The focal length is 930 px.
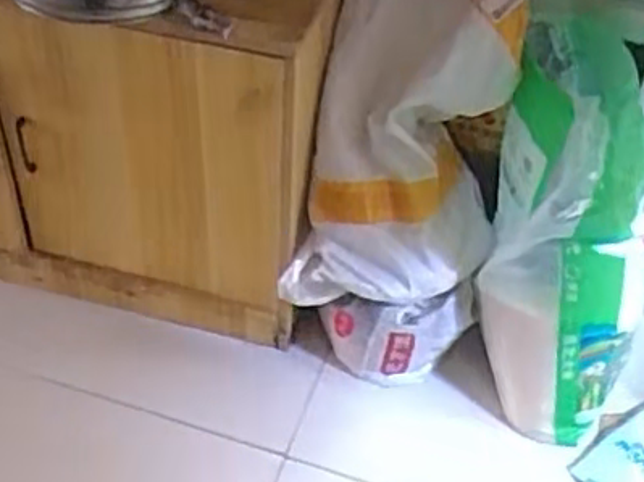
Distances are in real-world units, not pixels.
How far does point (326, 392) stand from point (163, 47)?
715 mm

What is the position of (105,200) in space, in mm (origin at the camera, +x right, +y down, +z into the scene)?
(-354, -66, 1520)

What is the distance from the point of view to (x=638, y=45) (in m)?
1.396

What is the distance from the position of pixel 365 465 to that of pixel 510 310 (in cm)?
35.5

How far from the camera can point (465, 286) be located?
1575mm

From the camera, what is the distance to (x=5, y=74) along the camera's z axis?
133.1 centimetres

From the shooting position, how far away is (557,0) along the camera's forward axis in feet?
4.438

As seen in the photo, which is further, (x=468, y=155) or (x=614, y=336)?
(x=468, y=155)

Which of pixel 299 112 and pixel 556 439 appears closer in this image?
pixel 299 112

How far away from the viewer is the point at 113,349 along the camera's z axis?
166.3cm

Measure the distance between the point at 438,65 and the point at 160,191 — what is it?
0.489 meters

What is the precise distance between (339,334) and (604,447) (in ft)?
1.590

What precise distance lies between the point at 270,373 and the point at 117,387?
269 millimetres

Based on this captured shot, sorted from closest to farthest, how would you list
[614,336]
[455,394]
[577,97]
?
[577,97] → [614,336] → [455,394]

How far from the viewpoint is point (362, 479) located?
61.37 inches

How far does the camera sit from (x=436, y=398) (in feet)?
5.395

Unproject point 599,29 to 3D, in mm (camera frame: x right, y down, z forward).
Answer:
(410, -312, 1367)

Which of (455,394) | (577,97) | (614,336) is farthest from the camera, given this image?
(455,394)

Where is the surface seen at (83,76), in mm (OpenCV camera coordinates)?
(-336, -232, 1300)

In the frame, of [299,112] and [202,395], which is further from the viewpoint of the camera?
[202,395]

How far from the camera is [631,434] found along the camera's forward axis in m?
1.594

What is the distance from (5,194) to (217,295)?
396 mm

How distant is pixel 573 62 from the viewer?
1402mm
